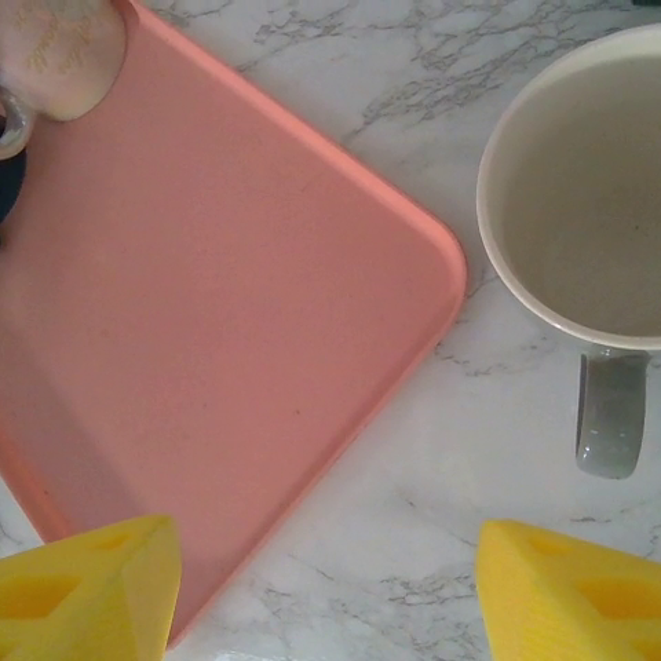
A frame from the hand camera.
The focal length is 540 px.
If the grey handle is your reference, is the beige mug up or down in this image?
up
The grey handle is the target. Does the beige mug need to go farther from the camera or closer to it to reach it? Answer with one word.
closer
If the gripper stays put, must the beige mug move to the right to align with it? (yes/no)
Yes
